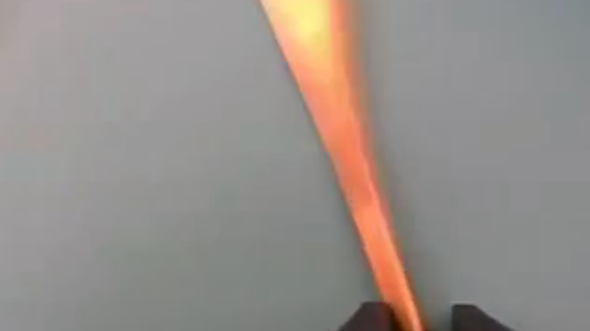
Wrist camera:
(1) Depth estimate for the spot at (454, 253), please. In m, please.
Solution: Roughly 0.098 metres.
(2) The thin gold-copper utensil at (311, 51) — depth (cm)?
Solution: Roughly 10.9 centimetres.
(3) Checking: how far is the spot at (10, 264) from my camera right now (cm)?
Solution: Roughly 10.5 centimetres.
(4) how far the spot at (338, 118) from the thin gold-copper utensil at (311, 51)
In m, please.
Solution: Roughly 0.013 metres.
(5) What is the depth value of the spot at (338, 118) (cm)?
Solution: Roughly 10.5 centimetres.
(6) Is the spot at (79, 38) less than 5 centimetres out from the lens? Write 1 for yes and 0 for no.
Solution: 0
